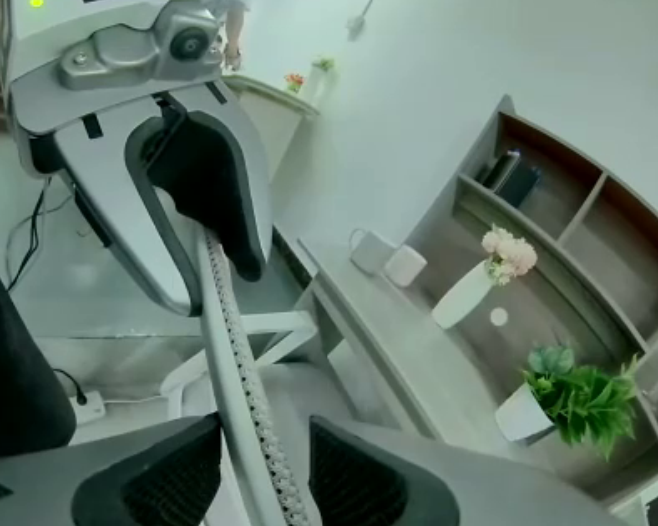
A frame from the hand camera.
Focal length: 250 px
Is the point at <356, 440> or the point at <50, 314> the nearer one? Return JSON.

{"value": "point at <356, 440>"}

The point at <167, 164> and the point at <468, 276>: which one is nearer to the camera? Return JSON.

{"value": "point at <167, 164>"}

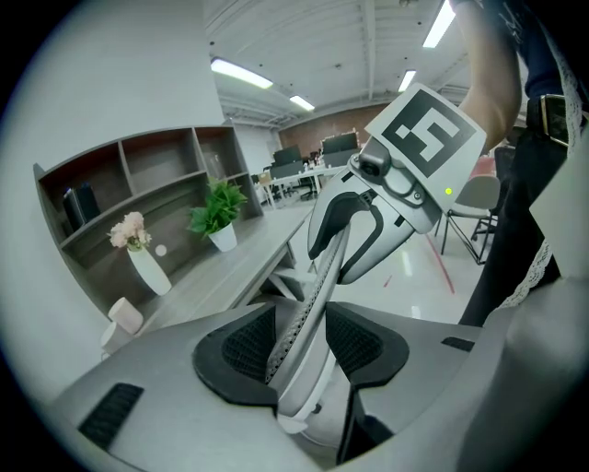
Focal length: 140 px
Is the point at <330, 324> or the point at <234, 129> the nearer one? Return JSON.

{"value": "point at <330, 324>"}

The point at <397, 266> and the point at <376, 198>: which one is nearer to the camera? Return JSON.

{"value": "point at <376, 198>"}

